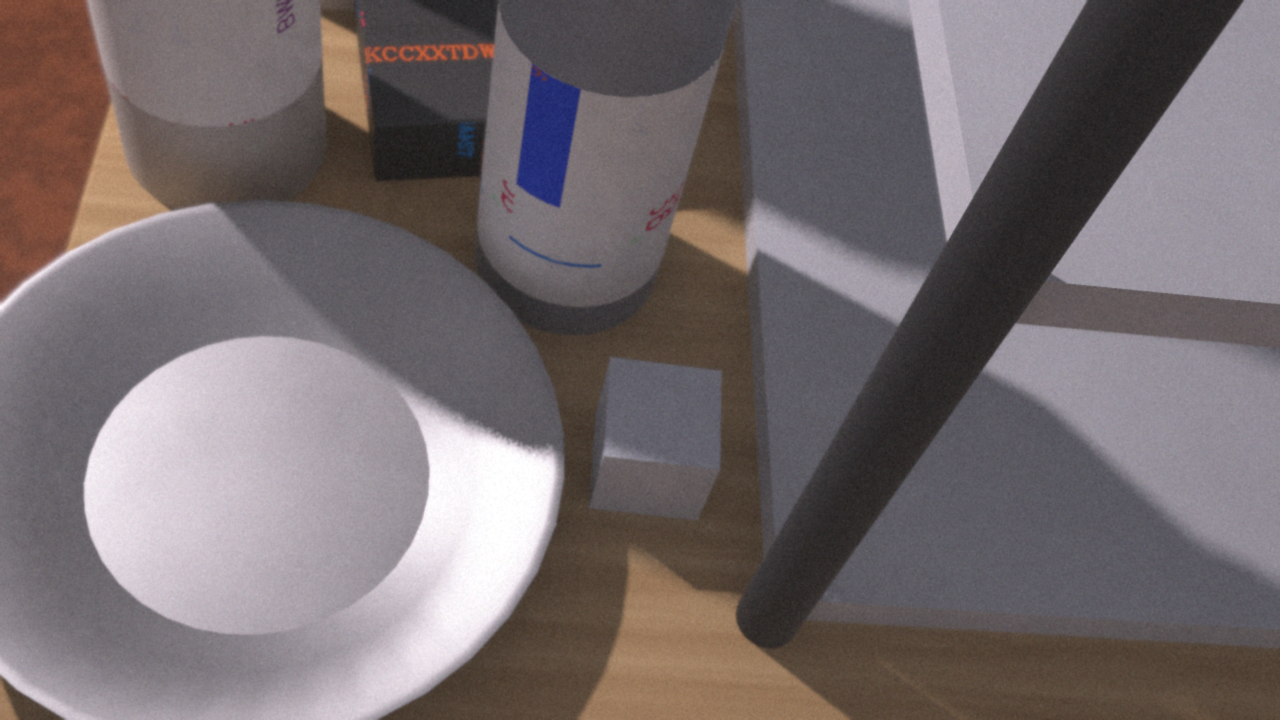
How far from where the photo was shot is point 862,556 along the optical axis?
35.7cm

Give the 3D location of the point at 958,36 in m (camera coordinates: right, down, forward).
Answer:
(0.061, -0.062, 0.259)

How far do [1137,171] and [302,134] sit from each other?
238 millimetres

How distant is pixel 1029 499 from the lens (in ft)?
1.232

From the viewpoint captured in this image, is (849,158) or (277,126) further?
(849,158)

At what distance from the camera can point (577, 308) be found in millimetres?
384

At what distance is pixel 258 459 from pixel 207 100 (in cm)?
9.6

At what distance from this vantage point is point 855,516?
0.941ft

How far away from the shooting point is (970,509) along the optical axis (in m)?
0.371

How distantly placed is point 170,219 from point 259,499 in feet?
0.273

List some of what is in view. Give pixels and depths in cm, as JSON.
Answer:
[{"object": "cube", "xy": [656, 439], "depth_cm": 34.7}]

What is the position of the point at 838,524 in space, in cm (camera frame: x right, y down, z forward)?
(4.3, 3.6, 29.1)

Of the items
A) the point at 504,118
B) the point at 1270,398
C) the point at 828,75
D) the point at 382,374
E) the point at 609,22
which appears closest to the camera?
the point at 609,22

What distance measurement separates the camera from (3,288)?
108.2 cm

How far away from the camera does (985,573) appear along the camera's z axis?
1.183 ft

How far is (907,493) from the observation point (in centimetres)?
37.0

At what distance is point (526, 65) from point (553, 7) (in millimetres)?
22

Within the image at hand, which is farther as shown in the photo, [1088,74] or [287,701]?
[287,701]
